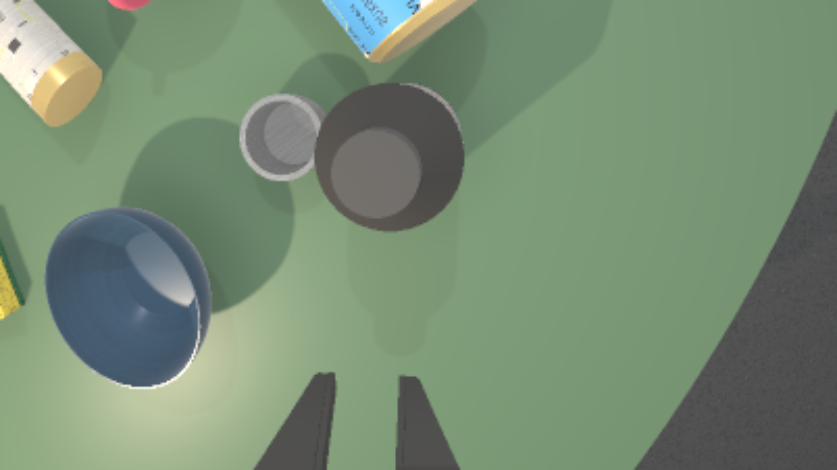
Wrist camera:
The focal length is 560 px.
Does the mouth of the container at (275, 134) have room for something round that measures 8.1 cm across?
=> no
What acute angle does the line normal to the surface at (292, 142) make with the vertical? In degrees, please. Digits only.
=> 0
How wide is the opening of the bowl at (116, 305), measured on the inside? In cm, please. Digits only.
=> 10.8
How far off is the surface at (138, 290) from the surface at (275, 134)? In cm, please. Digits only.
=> 14.4
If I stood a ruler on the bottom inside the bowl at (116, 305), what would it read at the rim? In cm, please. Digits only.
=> 5.2
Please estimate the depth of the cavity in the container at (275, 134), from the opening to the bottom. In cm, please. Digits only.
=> 2.7
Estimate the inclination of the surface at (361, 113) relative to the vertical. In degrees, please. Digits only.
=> 34
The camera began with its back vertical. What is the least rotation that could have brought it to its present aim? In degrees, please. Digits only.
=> 74
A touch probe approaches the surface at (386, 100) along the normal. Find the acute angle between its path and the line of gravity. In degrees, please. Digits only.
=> 56
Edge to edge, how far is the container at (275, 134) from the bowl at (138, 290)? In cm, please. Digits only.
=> 5.6
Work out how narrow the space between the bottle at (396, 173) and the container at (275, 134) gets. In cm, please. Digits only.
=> 1.0
